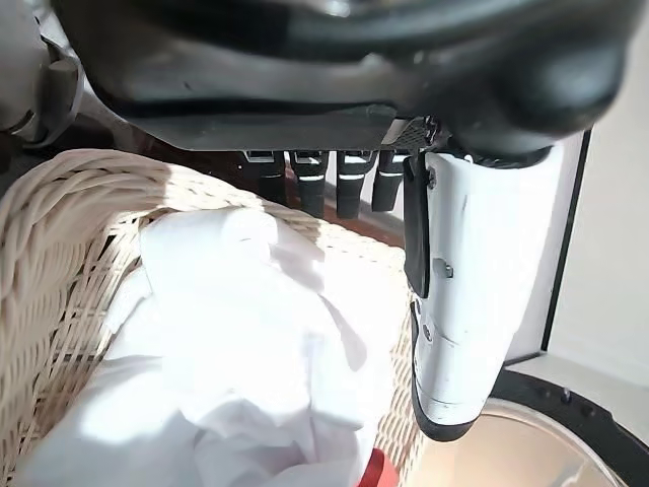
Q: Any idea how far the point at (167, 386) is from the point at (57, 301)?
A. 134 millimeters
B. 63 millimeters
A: B
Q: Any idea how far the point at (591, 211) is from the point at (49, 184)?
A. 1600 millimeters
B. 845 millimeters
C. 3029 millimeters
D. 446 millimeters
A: A
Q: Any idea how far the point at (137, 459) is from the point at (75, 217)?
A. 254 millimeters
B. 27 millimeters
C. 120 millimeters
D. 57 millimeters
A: C
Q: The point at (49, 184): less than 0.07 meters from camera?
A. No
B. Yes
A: A
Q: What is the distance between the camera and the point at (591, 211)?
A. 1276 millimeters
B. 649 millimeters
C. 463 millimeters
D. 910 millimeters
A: A
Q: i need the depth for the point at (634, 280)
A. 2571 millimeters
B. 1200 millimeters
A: B
